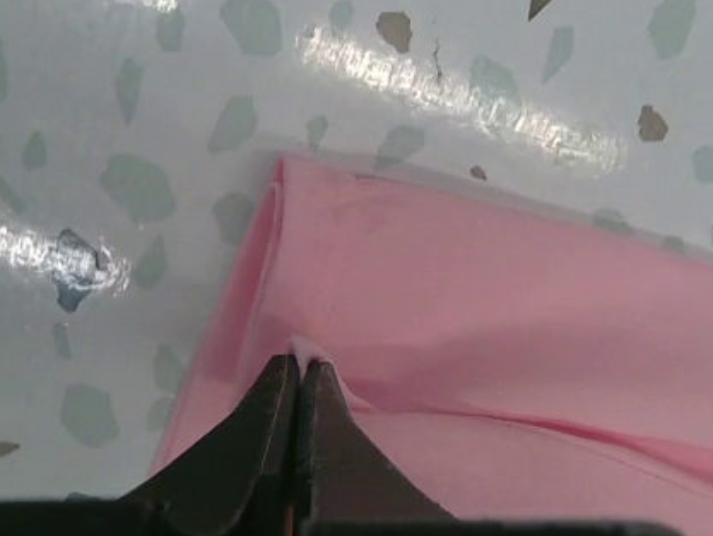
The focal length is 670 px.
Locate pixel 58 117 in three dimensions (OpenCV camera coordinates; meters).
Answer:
(-0.073, -0.037, 0.161)

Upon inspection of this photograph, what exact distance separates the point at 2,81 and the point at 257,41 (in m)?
0.062

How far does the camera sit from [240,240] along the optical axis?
177mm

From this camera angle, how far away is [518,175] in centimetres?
18.5

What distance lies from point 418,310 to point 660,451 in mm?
97

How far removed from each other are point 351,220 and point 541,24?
0.235ft

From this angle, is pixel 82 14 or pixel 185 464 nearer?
pixel 185 464

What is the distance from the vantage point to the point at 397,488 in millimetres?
79

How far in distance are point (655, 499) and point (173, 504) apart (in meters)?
0.195

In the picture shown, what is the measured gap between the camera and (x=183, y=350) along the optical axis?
182mm

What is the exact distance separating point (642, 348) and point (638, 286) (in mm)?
19

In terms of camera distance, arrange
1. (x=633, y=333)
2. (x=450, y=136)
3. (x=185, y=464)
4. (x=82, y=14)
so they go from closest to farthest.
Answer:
1. (x=185, y=464)
2. (x=82, y=14)
3. (x=450, y=136)
4. (x=633, y=333)

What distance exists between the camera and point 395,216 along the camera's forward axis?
0.594 feet

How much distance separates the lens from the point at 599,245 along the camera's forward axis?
0.635 feet

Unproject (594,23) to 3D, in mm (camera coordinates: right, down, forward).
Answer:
(63, -65, 178)

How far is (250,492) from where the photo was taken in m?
0.076

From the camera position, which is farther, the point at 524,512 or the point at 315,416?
the point at 524,512

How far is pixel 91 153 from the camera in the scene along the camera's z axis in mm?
164

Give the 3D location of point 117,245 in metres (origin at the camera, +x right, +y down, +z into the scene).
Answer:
(-0.062, -0.006, 0.171)

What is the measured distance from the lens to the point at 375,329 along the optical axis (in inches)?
7.31

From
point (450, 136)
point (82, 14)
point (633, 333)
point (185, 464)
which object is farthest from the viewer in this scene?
point (633, 333)

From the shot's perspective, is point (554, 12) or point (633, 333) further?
point (633, 333)

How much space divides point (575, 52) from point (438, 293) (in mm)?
75
